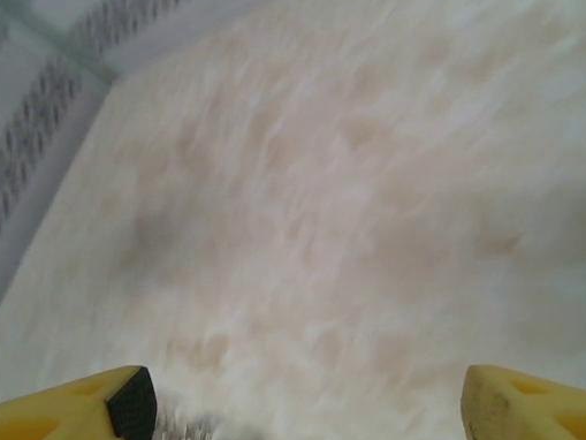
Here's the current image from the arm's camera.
Of point 1,21 and point 278,426, the camera is closer to point 278,426.
Point 68,251 and point 1,21 are 439 millimetres apart.
Measured from the camera, point 162,344 is 378 millimetres away.
The distance of point 406,23 from point 278,426 is about 314 millimetres.
Between point 162,344 and point 82,19, the distance is 624 millimetres.
